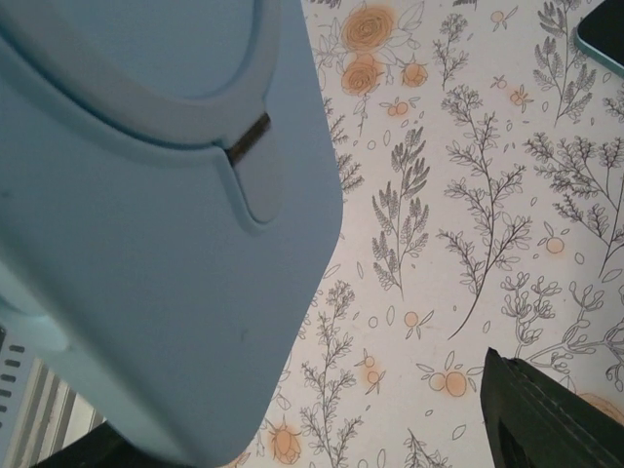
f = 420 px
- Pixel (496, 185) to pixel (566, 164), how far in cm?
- around 4.0 cm
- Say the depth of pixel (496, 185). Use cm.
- around 23.9 cm
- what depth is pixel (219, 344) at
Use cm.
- around 6.6 cm
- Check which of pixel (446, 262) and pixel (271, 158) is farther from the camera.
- pixel (446, 262)
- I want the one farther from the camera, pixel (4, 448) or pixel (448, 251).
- pixel (4, 448)
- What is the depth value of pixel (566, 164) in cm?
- around 22.6 cm
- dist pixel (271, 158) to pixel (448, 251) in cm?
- around 18.3 cm
